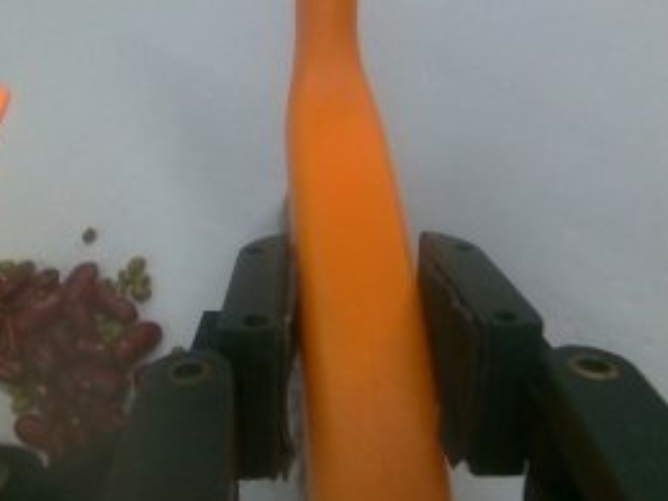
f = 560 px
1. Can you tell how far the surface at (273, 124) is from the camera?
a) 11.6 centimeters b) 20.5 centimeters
b) 20.5 centimeters
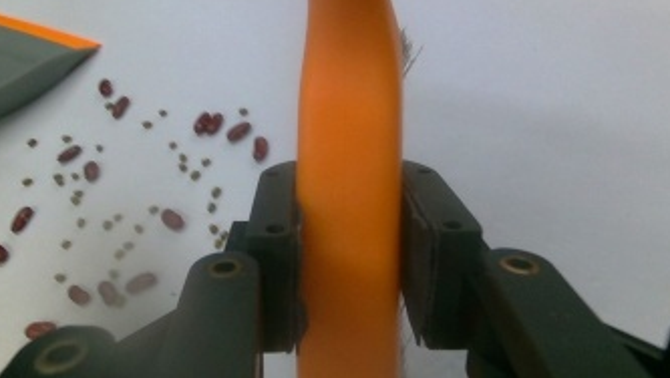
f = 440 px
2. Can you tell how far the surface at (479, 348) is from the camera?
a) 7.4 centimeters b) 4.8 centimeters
a) 7.4 centimeters
